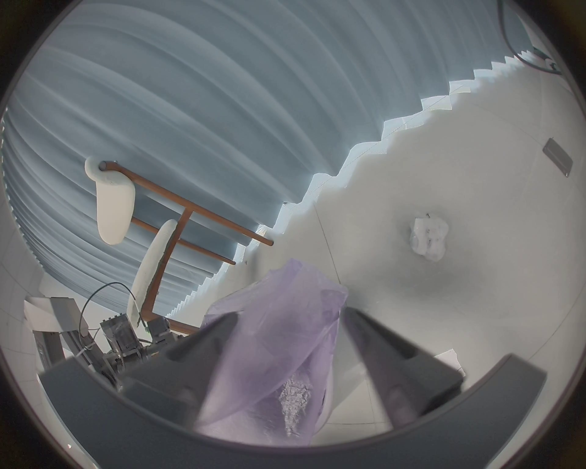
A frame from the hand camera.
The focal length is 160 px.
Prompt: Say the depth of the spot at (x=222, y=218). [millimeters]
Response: 562 mm.

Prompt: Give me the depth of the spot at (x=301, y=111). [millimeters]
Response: 408 mm.

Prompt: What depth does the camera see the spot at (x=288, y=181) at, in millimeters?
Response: 585 mm.

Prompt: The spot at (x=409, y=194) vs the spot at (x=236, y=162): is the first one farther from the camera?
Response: No.

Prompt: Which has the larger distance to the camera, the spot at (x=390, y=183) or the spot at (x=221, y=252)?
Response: The spot at (x=221, y=252).

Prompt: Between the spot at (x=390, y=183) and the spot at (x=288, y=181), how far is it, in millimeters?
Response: 356 mm.

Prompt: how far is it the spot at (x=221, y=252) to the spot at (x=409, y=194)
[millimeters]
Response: 900 mm.

